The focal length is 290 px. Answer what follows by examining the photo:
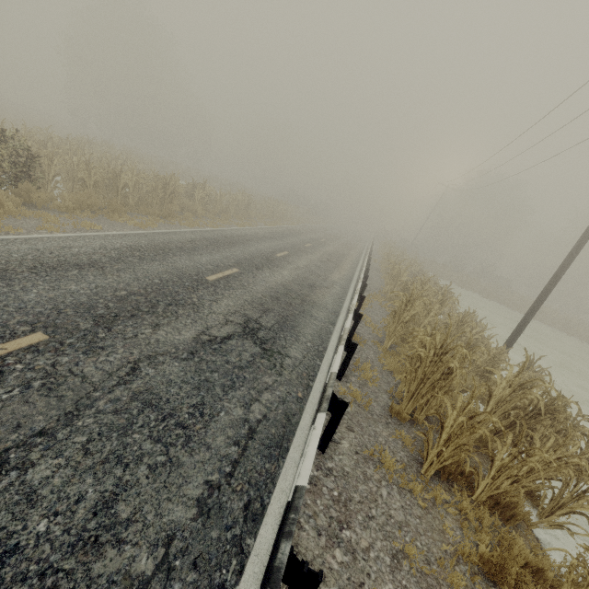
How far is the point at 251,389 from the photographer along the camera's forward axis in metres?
4.48

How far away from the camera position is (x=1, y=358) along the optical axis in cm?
336

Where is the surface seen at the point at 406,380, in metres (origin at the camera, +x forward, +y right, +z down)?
(5.75, 2.18, 1.68)

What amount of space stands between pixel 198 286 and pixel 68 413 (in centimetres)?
430

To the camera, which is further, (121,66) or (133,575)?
(121,66)

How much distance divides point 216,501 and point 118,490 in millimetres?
884

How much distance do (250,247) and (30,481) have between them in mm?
11251

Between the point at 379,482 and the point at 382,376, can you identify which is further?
the point at 382,376

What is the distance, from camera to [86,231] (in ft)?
28.2

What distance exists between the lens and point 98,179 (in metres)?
11.3

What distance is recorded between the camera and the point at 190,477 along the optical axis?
2.96m

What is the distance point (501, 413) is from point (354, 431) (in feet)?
9.73

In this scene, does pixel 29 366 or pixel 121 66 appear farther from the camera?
pixel 121 66

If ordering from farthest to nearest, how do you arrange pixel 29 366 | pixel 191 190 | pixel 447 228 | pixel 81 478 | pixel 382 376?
1. pixel 447 228
2. pixel 191 190
3. pixel 382 376
4. pixel 29 366
5. pixel 81 478

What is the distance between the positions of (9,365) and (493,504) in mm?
6511

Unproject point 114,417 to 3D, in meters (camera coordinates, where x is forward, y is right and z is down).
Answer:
(3.21, -1.96, 1.34)

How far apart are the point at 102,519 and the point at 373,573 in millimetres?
2591

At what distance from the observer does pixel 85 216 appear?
9.70 meters

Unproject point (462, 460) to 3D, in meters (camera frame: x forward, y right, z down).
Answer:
(4.46, 2.54, 2.51)

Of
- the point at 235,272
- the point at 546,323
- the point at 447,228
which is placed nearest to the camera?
the point at 235,272

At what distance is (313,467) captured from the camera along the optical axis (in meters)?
3.79
